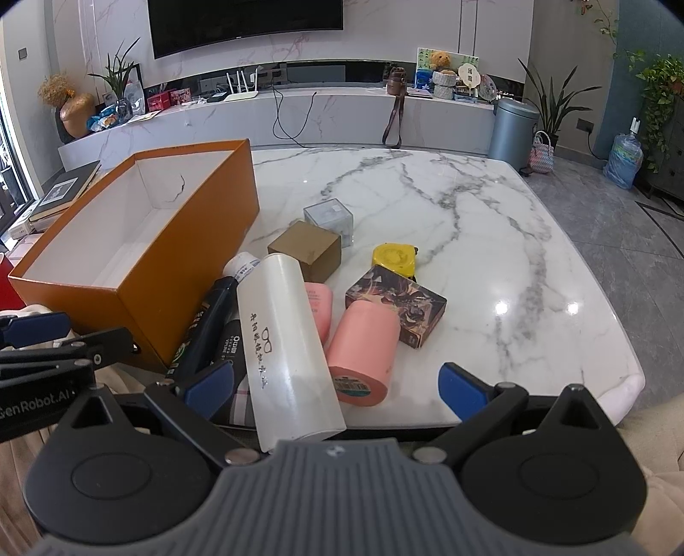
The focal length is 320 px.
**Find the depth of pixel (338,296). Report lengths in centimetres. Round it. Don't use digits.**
Thirty-four centimetres.

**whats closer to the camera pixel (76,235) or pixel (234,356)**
Pixel (234,356).

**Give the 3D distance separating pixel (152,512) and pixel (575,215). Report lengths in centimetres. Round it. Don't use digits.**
One hundred seventy-six centimetres.

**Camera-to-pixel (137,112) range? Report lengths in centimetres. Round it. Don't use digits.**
One hundred sixty-two centimetres.

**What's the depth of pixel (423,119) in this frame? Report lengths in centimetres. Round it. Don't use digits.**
One hundred fifty-five centimetres.

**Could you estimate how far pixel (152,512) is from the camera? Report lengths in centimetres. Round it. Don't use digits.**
Four centimetres.

